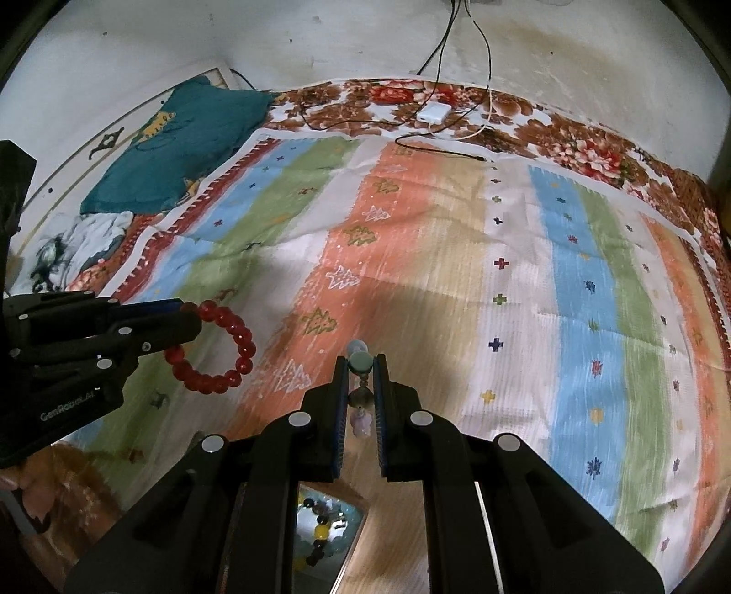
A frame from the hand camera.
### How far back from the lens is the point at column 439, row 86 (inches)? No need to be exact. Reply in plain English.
Depth: 27 inches.

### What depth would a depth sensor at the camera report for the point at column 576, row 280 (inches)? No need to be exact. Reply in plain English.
It's roughly 12 inches from the lens.

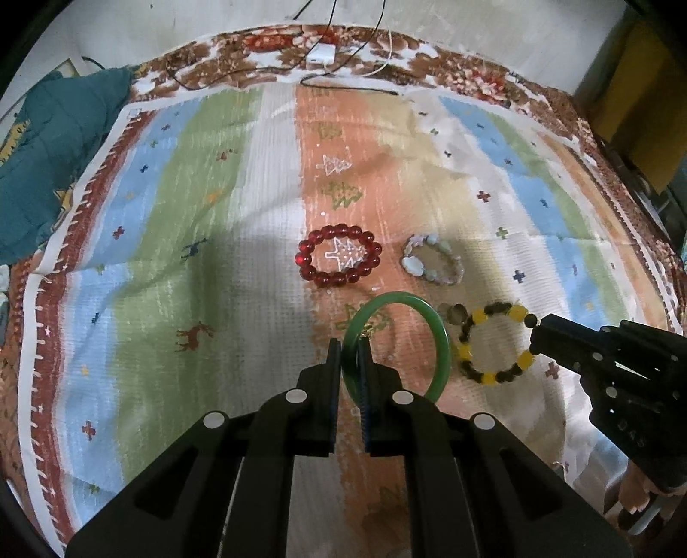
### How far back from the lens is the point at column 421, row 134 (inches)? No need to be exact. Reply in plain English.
Depth: 15 inches.

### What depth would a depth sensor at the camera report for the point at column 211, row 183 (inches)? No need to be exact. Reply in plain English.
It's roughly 10 inches from the lens.

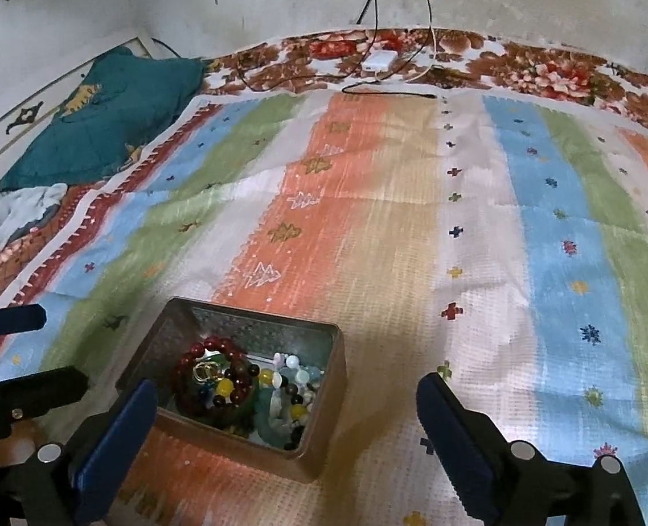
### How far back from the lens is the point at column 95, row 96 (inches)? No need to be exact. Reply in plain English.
Depth: 30 inches.

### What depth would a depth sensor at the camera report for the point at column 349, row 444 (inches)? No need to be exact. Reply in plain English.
It's roughly 9 inches from the lens.

